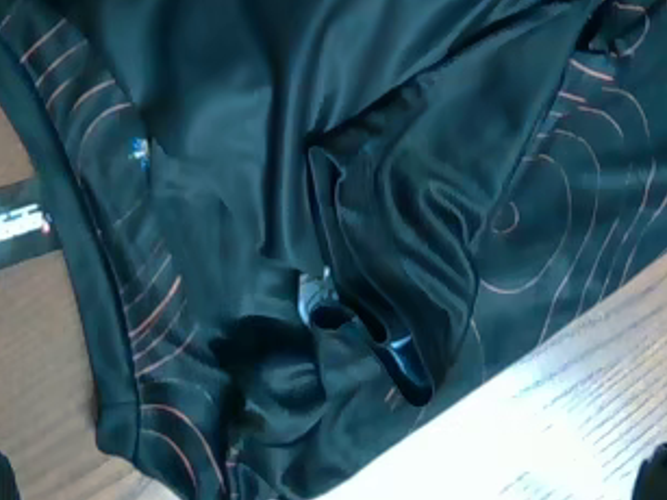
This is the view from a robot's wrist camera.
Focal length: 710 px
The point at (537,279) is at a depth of 31.7 centimeters.
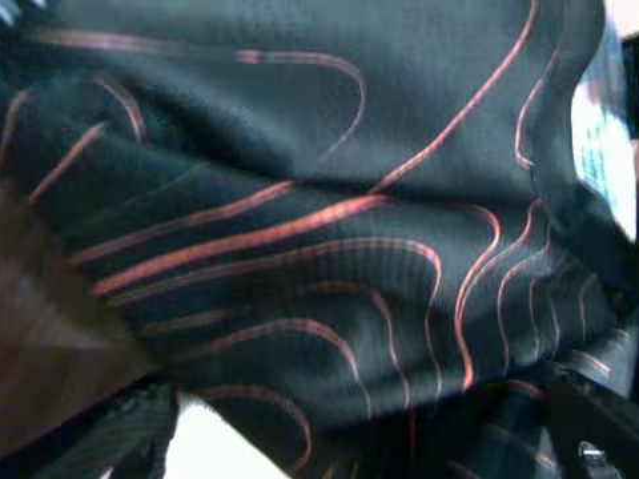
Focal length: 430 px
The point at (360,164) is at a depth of 10.9 centimeters.
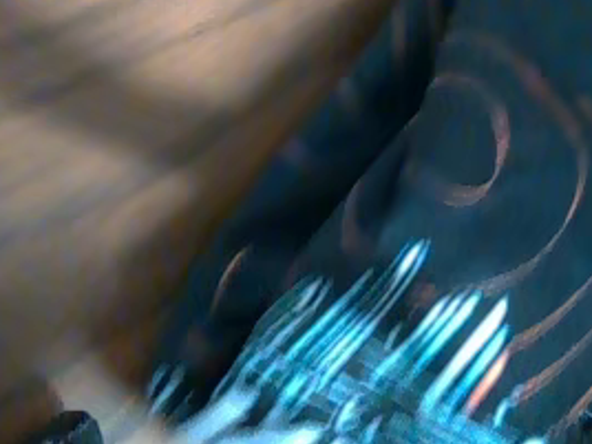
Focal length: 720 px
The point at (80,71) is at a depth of 10.2 centimeters.
